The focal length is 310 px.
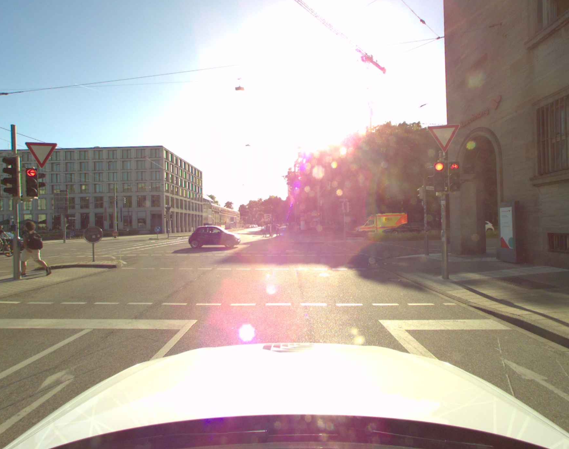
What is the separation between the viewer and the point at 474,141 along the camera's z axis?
507 inches

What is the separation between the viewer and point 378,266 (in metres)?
11.8

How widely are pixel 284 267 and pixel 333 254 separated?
519 centimetres

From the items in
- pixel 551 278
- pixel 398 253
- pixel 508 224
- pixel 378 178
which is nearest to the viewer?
pixel 551 278

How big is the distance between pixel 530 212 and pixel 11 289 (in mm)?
14360

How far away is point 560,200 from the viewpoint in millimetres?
8582

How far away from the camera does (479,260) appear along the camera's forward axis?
10.9 m

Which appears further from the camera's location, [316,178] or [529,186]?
[316,178]

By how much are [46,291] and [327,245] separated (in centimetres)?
1727

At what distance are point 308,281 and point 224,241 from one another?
1340 centimetres

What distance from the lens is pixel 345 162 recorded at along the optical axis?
4383 centimetres

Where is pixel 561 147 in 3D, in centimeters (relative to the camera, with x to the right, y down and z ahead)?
(777, -213, 886)

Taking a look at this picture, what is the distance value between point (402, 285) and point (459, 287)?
1.30 m

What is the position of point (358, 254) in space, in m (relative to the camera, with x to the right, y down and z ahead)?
(3.75, 1.54, 16.08)

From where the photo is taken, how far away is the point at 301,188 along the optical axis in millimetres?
47198

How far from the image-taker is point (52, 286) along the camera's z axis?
8.13 metres

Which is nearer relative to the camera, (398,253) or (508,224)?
(508,224)

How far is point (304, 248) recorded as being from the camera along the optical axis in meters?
19.9

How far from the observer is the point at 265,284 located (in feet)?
27.4

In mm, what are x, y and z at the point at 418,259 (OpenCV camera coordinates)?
(5360, 1409, 12678)

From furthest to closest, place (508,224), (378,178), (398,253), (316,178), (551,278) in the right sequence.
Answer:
(316,178)
(378,178)
(398,253)
(508,224)
(551,278)

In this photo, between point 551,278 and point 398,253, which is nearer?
point 551,278

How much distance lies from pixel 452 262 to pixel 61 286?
1206 centimetres
